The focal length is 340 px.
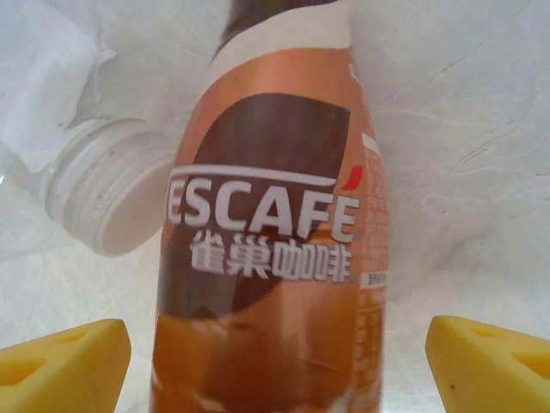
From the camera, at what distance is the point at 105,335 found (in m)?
0.082

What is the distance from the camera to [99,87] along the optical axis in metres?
0.133

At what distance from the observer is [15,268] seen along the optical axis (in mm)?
151

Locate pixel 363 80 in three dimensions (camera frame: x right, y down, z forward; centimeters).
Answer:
(3.1, -4.2, 11.2)

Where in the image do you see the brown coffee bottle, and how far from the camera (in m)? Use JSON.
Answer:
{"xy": [266, 258], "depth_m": 0.065}

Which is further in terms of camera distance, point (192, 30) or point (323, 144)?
point (192, 30)

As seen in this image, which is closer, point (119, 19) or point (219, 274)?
point (219, 274)

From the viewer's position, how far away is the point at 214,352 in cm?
6.4

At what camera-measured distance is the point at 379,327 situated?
0.075 m

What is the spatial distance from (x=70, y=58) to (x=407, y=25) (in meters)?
0.128

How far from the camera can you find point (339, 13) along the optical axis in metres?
0.081

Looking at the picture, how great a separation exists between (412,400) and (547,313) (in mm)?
52

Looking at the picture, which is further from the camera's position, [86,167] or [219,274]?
[86,167]

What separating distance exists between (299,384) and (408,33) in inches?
4.19

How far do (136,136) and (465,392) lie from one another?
0.104 m

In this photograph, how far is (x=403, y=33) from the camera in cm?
10.8

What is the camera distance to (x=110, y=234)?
0.295ft

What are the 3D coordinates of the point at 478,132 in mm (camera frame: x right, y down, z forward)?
(65, -24, 106)
